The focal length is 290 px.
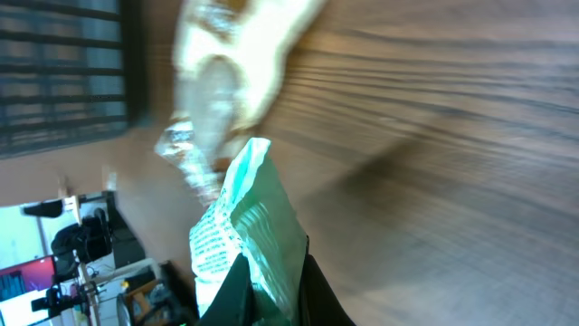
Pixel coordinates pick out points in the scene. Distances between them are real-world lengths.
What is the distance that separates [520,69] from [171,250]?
519mm

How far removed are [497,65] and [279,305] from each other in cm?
13.3

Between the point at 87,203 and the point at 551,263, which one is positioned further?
the point at 87,203

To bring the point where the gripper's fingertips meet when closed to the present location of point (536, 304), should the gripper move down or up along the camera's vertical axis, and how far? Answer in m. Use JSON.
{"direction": "down", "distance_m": 0.028}

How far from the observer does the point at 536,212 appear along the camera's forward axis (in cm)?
12.4

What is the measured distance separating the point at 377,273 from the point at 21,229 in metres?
5.767

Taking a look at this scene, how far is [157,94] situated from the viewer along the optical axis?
17.42 inches

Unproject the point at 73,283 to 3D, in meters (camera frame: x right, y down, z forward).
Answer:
(-1.950, 1.120, 2.656)

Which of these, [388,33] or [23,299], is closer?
[388,33]

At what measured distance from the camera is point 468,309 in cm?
15.0

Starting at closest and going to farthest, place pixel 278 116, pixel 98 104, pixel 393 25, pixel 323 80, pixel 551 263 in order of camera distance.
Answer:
pixel 551 263 → pixel 393 25 → pixel 323 80 → pixel 278 116 → pixel 98 104

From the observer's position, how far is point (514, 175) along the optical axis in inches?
5.01

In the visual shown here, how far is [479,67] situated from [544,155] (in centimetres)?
4.6

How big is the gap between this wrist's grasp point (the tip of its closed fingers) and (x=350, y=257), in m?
0.123

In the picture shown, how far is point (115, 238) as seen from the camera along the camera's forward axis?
3517 millimetres

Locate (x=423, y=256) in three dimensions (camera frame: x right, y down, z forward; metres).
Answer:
(0.077, 0.054, 0.164)

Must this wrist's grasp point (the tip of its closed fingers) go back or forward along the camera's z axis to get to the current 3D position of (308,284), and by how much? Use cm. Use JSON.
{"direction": "back", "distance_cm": 2.4}

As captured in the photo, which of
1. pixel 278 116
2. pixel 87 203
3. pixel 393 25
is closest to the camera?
pixel 393 25

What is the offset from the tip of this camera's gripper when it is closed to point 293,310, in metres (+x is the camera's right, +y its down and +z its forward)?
(0.002, 0.003, -0.020)

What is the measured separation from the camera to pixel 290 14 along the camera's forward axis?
0.186 m

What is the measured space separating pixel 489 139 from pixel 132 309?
0.477 meters

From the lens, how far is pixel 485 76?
13.0 centimetres

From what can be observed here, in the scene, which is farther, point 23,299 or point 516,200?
point 23,299

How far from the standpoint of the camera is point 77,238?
11.530ft

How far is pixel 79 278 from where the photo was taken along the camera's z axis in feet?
8.723

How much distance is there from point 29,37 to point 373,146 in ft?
1.357

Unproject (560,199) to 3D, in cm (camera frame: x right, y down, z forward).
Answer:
(11.0, 1.5, 11.7)
